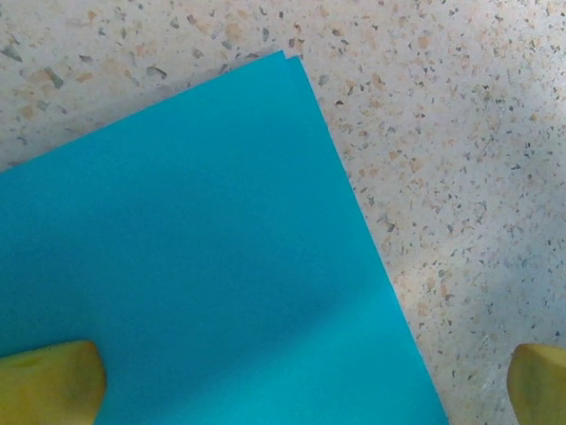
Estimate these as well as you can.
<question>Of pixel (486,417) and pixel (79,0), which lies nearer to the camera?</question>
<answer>pixel (79,0)</answer>
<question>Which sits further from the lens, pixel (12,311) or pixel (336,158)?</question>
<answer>pixel (336,158)</answer>
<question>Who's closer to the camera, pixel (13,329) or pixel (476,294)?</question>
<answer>pixel (13,329)</answer>
